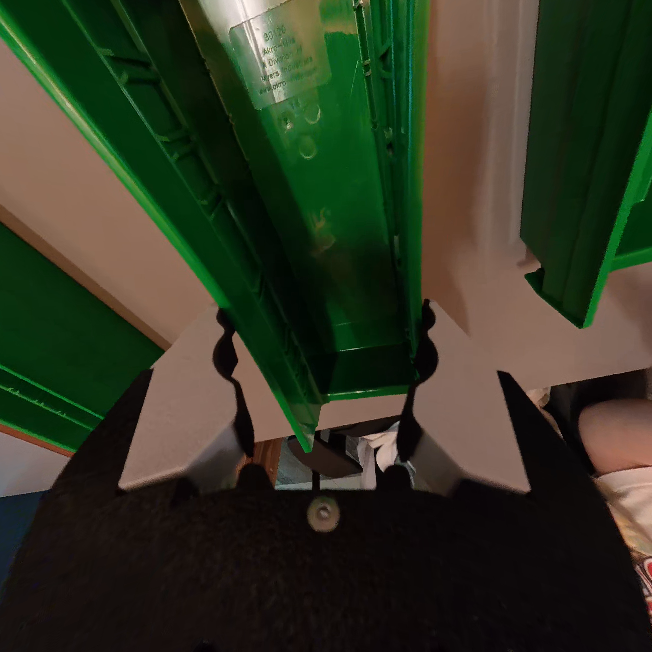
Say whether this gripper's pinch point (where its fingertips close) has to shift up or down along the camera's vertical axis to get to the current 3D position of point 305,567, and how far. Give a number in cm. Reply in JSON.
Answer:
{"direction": "down", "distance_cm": 5.3}

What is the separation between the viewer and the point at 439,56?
0.154 meters

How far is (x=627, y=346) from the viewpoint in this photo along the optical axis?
0.988 ft

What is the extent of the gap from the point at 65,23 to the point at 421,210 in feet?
0.390

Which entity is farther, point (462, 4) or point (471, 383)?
point (462, 4)

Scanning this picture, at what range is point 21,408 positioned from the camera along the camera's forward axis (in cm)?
27.3

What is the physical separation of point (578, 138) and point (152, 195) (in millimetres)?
188

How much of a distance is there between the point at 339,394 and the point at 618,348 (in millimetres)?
327

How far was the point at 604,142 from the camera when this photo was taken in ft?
0.371

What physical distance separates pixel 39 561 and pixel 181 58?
168 millimetres

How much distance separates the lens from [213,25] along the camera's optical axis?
0.400 feet

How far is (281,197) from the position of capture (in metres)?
0.165

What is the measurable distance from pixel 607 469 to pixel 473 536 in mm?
595

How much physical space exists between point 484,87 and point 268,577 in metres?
0.240

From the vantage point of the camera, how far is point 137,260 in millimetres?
251

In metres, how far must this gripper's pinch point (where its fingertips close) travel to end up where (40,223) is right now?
0.262

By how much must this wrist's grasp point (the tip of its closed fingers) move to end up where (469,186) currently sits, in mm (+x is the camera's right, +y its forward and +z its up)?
(104, 46, 87)

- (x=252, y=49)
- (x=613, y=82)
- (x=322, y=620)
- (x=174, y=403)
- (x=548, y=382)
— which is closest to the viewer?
(x=322, y=620)

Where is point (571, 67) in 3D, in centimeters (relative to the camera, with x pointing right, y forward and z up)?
(11.2, 12.5, 11.8)

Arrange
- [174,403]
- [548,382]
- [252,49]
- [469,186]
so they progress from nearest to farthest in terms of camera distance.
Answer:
1. [174,403]
2. [252,49]
3. [469,186]
4. [548,382]

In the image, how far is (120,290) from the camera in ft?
0.904

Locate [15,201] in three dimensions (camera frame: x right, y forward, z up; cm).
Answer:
(-24.9, 21.9, 9.9)

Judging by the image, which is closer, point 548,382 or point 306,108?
point 306,108

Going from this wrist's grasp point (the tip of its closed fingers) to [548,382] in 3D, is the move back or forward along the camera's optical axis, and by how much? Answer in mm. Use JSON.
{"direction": "forward", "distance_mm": 197}

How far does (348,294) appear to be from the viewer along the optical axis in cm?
20.5

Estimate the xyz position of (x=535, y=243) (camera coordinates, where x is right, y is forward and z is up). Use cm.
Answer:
(15.2, 19.8, 5.9)
